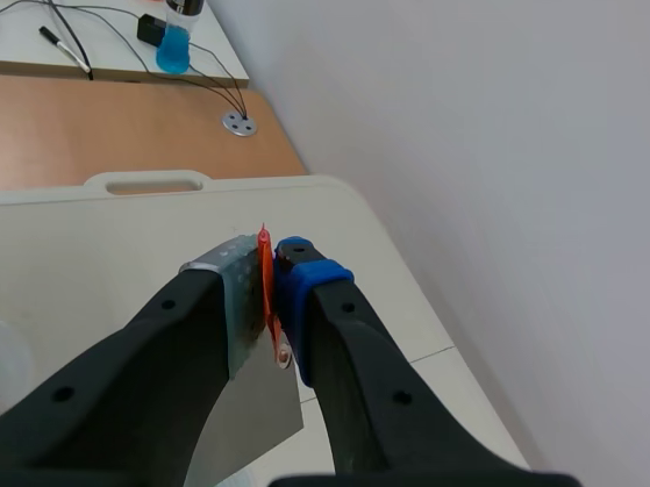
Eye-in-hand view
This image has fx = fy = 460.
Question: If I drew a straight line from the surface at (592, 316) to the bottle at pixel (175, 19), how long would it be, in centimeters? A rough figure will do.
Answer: 87

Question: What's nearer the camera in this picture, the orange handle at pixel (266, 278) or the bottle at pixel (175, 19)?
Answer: orange handle

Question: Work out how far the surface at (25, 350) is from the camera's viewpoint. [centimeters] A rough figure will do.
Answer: 34

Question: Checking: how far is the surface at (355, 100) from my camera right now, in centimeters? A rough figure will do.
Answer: 81

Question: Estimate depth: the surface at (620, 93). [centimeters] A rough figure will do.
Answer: 48

